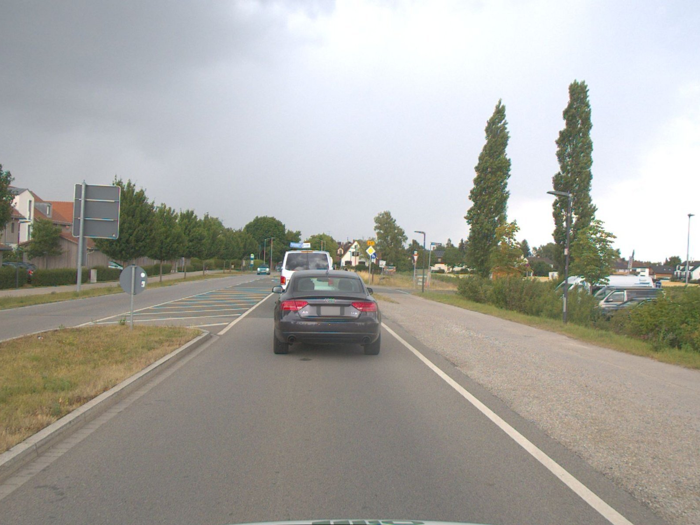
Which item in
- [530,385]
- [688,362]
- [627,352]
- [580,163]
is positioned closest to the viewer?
[530,385]

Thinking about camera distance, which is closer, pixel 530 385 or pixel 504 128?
pixel 530 385

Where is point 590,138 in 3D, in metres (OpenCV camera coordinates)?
(20.31, -9.94, 60.20)

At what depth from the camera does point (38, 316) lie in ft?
62.6

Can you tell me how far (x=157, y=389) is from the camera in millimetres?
8461

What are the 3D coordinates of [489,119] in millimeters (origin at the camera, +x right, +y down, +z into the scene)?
(11828, -11537, 60077)

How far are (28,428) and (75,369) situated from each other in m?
3.55

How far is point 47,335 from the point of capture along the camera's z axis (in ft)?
44.4

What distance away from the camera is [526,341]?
55.8ft

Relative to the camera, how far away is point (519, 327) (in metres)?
21.3

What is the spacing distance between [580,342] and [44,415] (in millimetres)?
13896

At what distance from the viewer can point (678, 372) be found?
40.9ft

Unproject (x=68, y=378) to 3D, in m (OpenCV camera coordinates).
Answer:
(-3.17, 1.24, 7.87)

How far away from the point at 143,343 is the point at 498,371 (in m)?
6.09

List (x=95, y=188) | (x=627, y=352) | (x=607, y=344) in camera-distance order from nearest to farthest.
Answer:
(x=627, y=352), (x=607, y=344), (x=95, y=188)

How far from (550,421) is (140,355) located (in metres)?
6.24

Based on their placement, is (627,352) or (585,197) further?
(585,197)

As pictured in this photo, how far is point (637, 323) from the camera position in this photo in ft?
74.7

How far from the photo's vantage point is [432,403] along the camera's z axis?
784 cm

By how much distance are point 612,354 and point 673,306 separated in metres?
6.48

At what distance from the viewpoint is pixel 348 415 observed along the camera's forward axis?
7.14 meters

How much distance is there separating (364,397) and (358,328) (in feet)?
9.92

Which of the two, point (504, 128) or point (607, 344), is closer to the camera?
point (607, 344)
